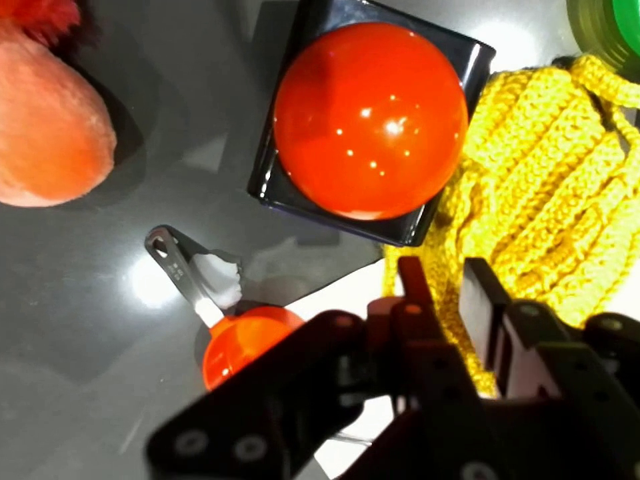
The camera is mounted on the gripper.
please estimate depth for the surface at (70, 119)
A rough figure will do.
Answer: Estimated at 26 cm.
Tell me the distance between the surface at (61, 419) and the surface at (70, 119). A rough figure will do.
Answer: They're about 25 cm apart.
Depth reading at the surface at (633, 58)? A rough figure will do.
Answer: It's roughly 29 cm from the lens.
Report the depth value at the shiny orange-red dome at (372, 119). A rough figure will do.
Answer: Looks like 19 cm.
